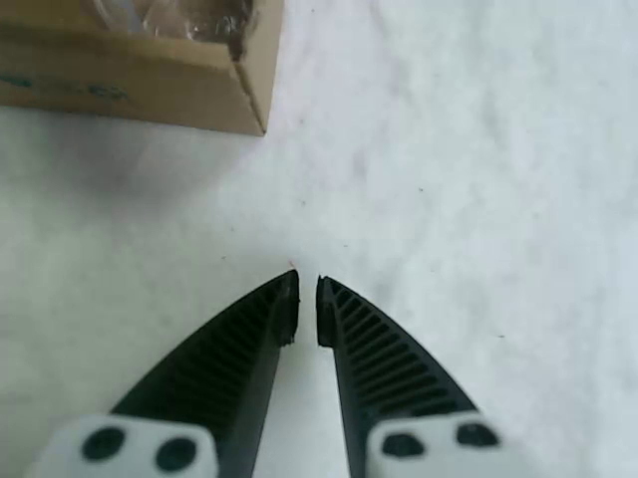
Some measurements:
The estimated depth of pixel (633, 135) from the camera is 14.7 centimeters.
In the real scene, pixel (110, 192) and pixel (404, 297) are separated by 10.1 centimeters, point to point.
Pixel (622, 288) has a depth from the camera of 14.3 centimeters.
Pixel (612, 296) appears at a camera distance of 14.3 centimeters.
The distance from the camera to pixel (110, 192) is 14.8 centimeters.
